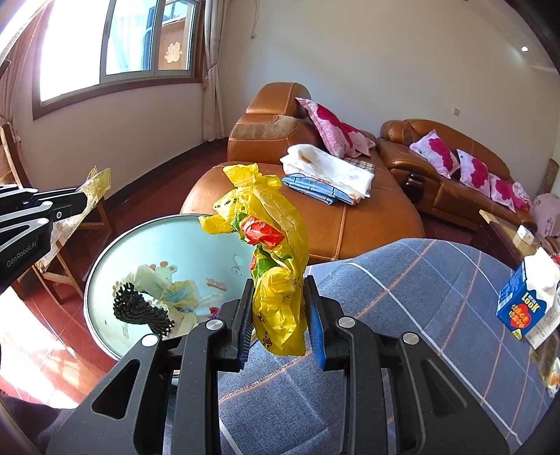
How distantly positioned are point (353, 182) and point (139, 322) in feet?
2.84

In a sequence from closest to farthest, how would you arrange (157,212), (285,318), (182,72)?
(285,318), (157,212), (182,72)

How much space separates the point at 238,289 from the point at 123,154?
5.285ft

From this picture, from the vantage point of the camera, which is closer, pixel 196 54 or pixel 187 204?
pixel 187 204

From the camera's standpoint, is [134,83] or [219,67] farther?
[219,67]

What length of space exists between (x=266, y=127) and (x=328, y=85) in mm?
1538

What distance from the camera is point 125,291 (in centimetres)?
22.2

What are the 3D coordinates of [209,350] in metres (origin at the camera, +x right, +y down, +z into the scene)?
(-0.023, 0.040, 0.061)

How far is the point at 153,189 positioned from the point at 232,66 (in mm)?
1713

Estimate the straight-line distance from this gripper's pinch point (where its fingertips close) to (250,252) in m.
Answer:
0.15

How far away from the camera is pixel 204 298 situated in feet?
1.18

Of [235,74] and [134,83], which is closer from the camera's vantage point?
[134,83]

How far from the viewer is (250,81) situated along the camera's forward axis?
2075 millimetres

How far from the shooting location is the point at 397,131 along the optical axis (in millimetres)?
1765

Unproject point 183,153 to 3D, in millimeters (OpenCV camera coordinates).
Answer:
(-978, -798, 2029)

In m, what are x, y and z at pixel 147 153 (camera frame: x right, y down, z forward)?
(-1.117, -0.654, 1.539)

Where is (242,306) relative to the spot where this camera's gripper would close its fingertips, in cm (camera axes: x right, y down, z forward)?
(-1.6, -0.4, -4.2)

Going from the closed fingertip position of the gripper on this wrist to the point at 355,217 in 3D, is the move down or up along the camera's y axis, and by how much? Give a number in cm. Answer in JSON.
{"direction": "up", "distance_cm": 8.2}

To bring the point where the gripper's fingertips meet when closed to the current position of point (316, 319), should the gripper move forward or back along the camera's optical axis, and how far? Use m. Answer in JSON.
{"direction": "back", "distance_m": 0.048}

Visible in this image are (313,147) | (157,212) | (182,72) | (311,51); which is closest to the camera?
(313,147)

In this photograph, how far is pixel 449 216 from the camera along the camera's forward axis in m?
1.45

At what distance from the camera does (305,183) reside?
804mm

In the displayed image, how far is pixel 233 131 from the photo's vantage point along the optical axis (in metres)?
1.06

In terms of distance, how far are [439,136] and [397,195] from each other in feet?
5.12

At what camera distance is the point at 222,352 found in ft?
0.21

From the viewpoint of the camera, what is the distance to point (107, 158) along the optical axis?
3.735ft

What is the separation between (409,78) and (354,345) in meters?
2.75
